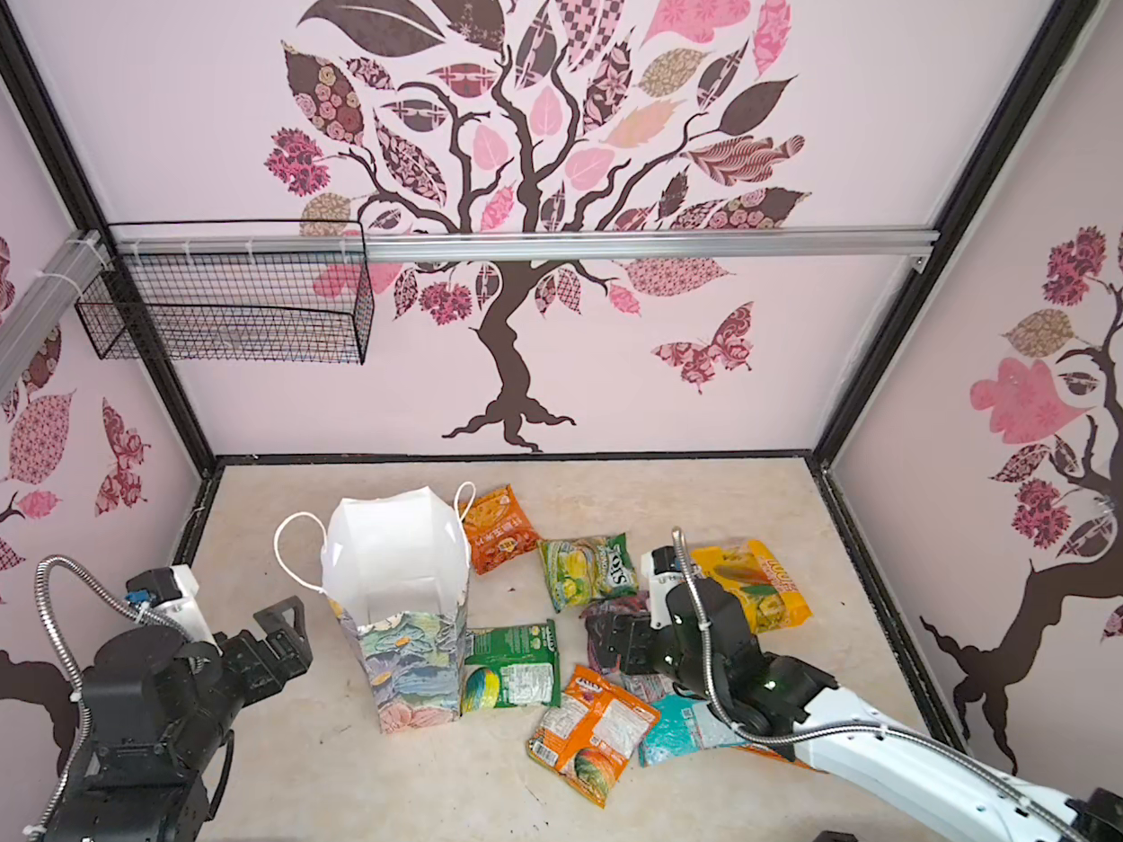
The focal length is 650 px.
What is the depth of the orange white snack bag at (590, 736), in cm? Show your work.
True size ≈ 12.4 cm
Edge pixels: (548, 710), (631, 761)
Size in pixels = √((631 - 548)² + (761 - 710)²) = 97 px
Distance = focal length · true size / size in pixels = 650 · 12.4 / 97 = 83.1 cm
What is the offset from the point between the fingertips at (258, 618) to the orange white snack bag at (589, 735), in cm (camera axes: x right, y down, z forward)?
36.7, 18.5, 19.7
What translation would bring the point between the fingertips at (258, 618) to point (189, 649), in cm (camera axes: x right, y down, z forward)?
2.3, -1.0, -20.3
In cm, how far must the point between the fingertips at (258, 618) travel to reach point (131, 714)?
23.3
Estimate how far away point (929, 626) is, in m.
1.015
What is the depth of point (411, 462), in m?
1.226
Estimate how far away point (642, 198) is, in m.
0.912
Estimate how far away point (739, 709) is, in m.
0.595
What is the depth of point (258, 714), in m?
0.920
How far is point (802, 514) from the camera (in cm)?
115.8
